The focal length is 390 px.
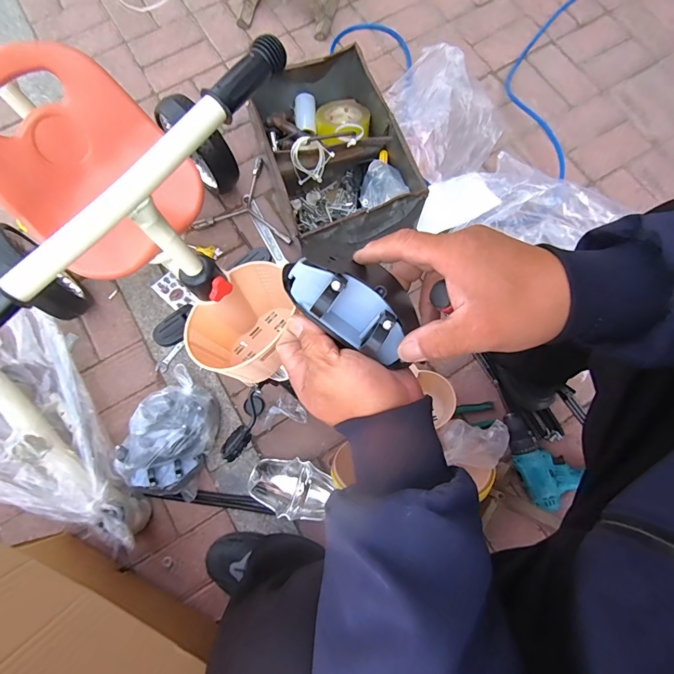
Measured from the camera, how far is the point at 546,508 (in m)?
0.712

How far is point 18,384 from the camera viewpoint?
0.747 m

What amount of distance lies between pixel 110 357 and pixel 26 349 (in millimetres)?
141

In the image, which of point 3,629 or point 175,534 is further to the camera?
point 175,534

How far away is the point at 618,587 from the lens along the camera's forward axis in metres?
0.204

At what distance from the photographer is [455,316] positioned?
0.262 meters

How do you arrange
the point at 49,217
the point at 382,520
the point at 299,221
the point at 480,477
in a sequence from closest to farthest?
the point at 382,520, the point at 49,217, the point at 480,477, the point at 299,221

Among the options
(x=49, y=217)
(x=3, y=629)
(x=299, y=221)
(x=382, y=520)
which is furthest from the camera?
(x=299, y=221)

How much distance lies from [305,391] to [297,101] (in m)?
0.841

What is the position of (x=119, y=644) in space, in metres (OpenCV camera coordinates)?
(-0.237, 0.335, 0.422)

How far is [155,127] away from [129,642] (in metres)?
0.650

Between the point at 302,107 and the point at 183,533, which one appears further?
the point at 302,107

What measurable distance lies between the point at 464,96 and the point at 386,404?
0.898 m

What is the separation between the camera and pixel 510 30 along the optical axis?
1.059 m

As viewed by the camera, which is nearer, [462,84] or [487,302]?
[487,302]

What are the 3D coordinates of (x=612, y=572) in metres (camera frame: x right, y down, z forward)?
(0.151, 0.129, 0.212)

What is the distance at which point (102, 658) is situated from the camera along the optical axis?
406 millimetres

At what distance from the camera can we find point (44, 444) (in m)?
0.656

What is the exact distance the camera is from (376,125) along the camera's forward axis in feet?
2.907

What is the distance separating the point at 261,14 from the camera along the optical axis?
1.001m

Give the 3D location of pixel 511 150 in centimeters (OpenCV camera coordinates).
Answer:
(42.9, -45.8, 95.2)

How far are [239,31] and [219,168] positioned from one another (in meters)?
0.481

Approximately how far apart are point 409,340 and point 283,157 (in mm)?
650
